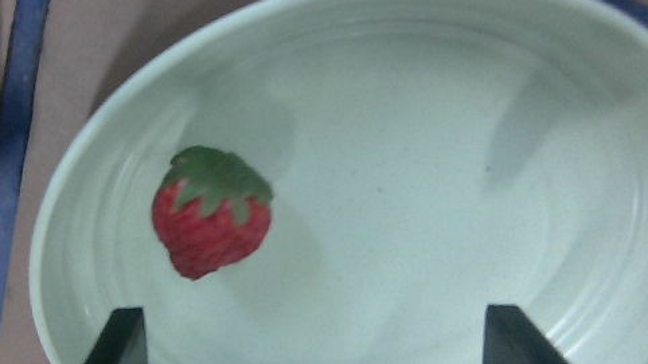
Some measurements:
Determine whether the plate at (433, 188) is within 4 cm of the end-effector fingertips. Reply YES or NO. NO
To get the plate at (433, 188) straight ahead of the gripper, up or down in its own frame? up
